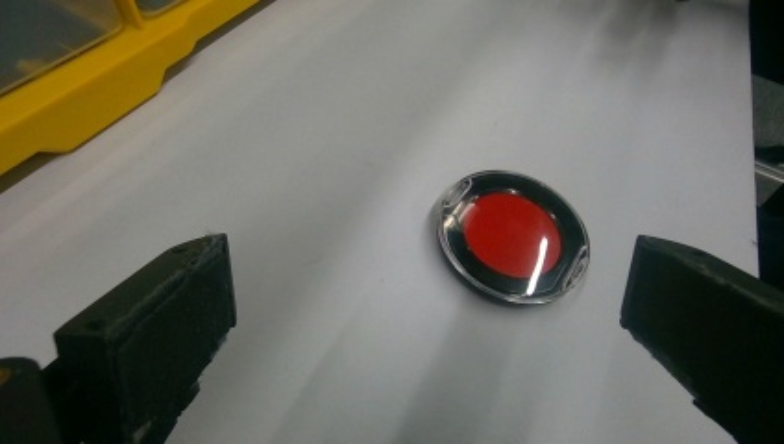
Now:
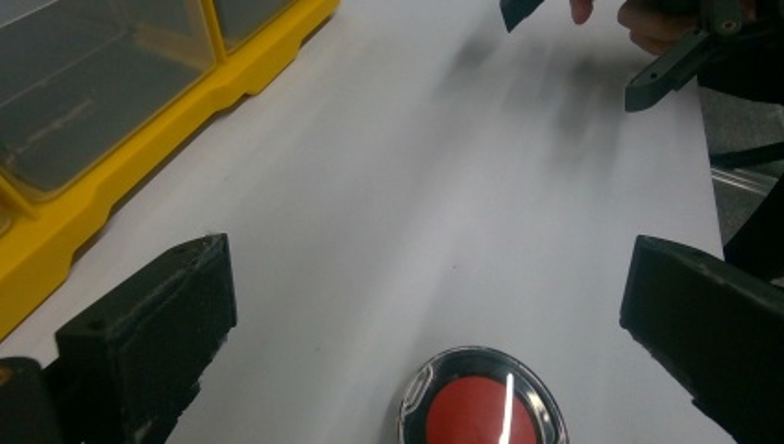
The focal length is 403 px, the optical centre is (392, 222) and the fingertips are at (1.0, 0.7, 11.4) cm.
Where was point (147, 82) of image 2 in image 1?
out of view
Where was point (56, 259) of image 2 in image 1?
[155, 66]
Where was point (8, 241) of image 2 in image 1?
[117, 41]
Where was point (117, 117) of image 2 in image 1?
out of view
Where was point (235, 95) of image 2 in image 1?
out of view
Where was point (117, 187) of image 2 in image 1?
[204, 24]
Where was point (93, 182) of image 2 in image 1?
[187, 9]
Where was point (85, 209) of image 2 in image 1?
[179, 30]
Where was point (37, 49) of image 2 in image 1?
out of view
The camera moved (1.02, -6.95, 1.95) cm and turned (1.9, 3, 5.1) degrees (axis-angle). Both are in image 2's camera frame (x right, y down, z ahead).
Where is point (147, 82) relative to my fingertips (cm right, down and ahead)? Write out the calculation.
Same point in image 1: out of view, so can't triangulate
Depth by eye ≈ 18.8 cm
Right of the camera ≈ -11.6 cm
Down from the camera ≈ -6.6 cm
From the fingertips = (right, down, depth) − fingertips = (-11.6, -6.6, 18.8) − (1.0, 0.7, 11.4) = (-12.6, -7.3, 7.4) cm
Between the fingers? no
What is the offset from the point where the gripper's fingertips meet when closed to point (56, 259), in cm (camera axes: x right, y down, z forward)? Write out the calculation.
Same point in image 1: (155, 66)
Lens distortion: small
Corrected for the turn = (155, 66) rotated by (-1.9, -3, -5.1) degrees = (116, 99)
Shift in y = 99 − 259 = -160 px
Pixels from centre = 99 − 222 = -123 px
Depth = (focal length × move down − pixels from centre × move ahead) ÷ shift = (403 × (-6.95) − (-123) × 1.95) ÷ (-160) = (-2800.85 − (-239.85)) ÷ (-160) = -2561 ÷ (-160) = 16.0 cm
Right of the camera ≈ -13.5 cm
Down from the camera ≈ 1.5 cm
From the fingertips = (right, down, depth) − fingertips = (-13.5, 1.5, 16.0) − (1.0, 0.7, 11.4) = (-14.5, 0.8, 4.6) cm
Between the fingers? no
